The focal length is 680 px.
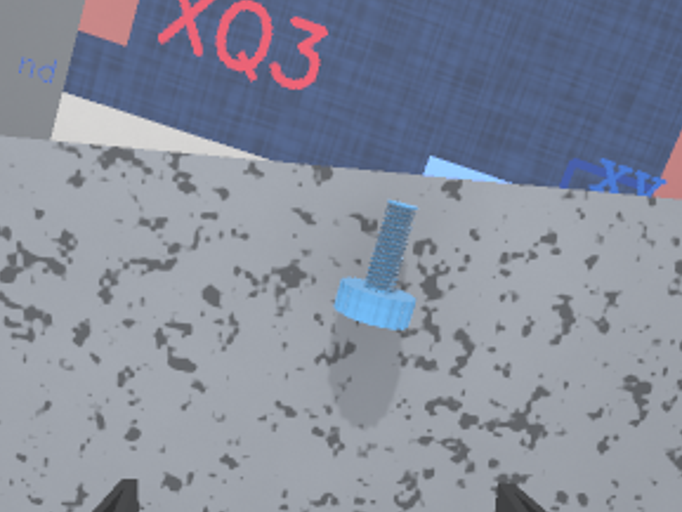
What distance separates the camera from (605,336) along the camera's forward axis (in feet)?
0.627

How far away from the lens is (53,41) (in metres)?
0.158

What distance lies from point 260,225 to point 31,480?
0.308ft

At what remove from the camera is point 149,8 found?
0.160 meters

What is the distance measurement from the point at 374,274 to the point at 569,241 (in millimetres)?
55

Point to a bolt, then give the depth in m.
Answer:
(378,286), 0.167 m

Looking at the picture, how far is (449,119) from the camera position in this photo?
0.175 metres

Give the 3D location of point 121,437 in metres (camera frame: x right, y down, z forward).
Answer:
(-0.060, 0.049, 0.177)

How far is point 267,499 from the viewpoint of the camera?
0.187 meters

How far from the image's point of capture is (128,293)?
17.1cm

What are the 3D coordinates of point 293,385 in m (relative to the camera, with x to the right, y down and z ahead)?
(-0.013, 0.035, 0.182)

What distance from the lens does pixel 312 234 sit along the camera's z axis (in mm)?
175

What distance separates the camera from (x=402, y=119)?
17.3 cm

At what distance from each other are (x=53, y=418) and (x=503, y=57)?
0.148m
